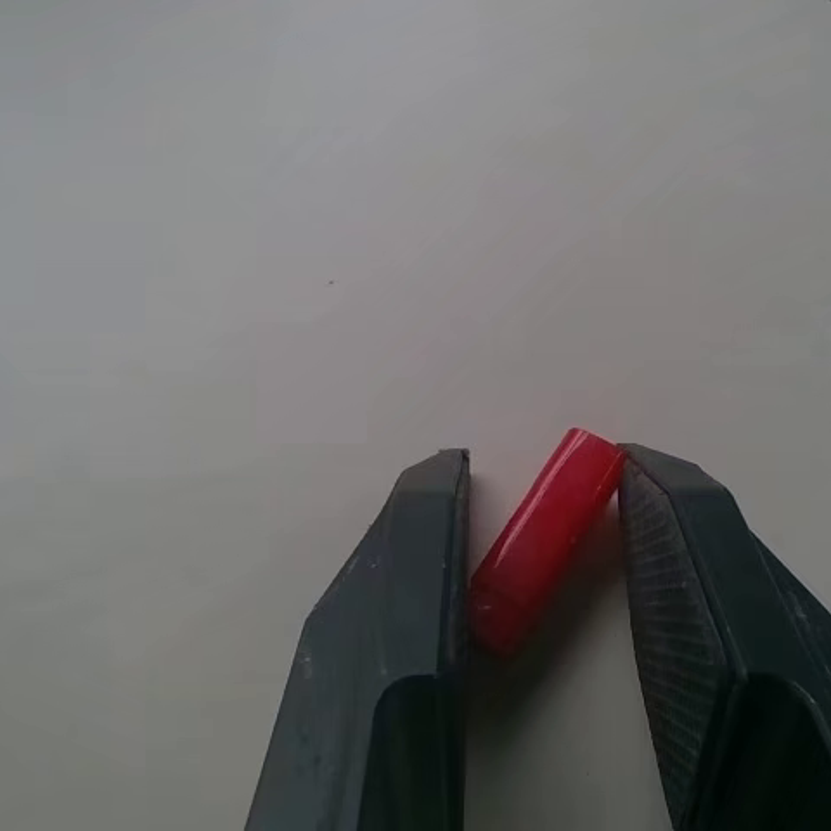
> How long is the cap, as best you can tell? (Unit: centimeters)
3.2 cm.
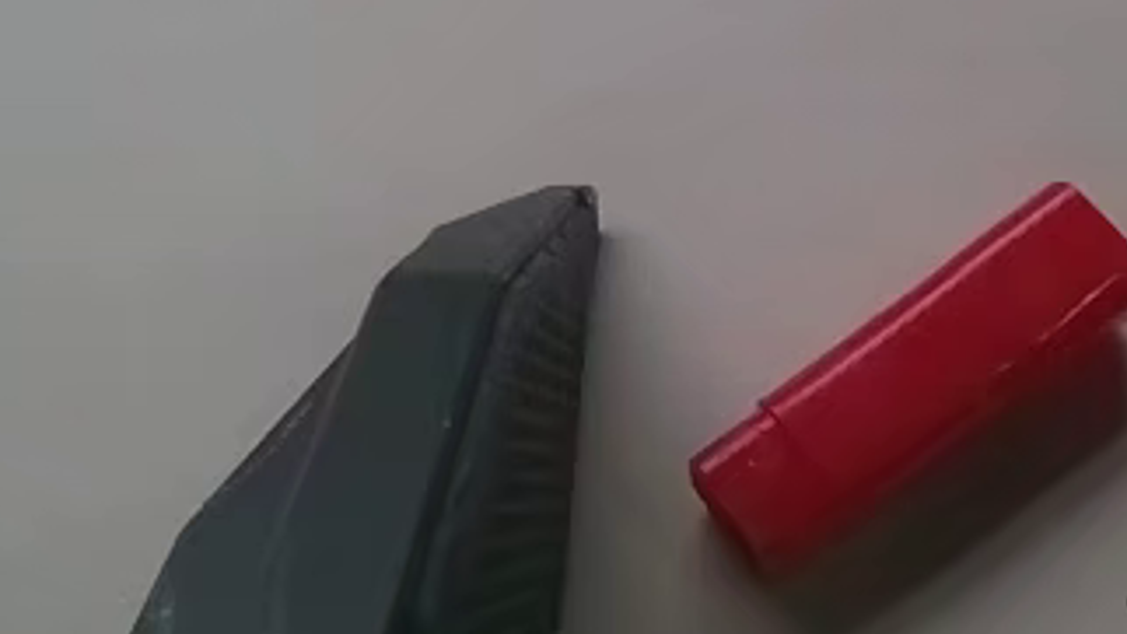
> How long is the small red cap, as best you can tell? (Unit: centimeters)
3.2 cm.
